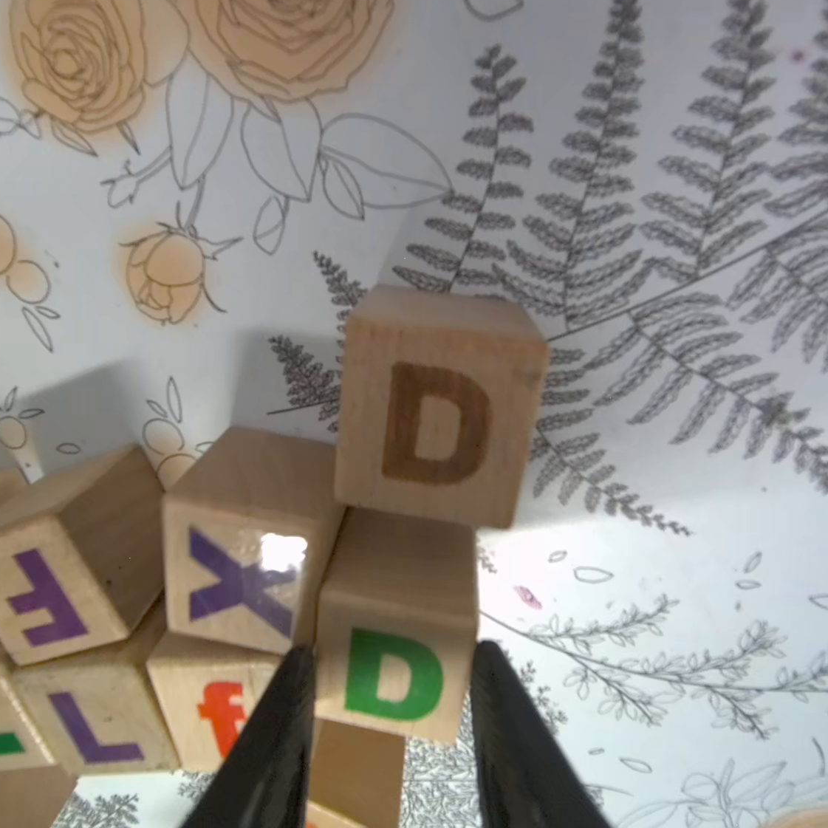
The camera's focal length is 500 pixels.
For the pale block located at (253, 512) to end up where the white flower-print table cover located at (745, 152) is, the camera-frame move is 9 cm to the right, 6 cm up and 0 cm back.
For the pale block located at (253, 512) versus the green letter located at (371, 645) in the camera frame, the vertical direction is up.
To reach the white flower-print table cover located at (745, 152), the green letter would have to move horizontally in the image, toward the right.
